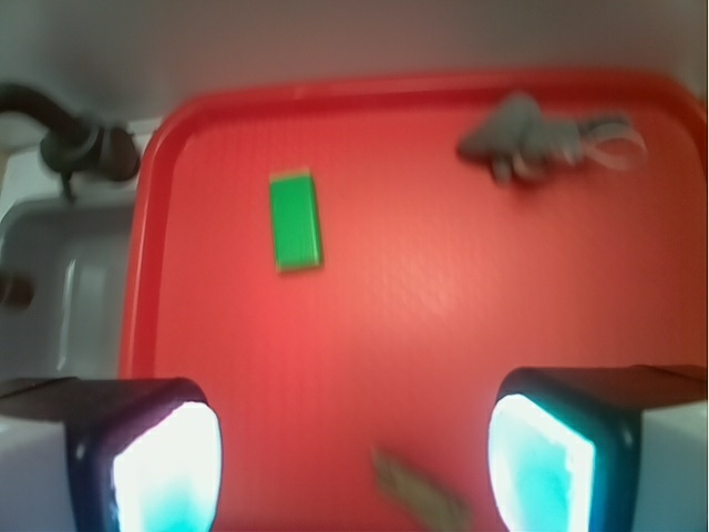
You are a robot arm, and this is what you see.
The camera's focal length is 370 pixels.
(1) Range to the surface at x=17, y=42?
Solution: Estimated at 20.9cm.
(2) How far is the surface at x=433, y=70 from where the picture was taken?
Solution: 24.0cm.
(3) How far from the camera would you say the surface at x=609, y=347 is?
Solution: Somewhere near 21.2cm.
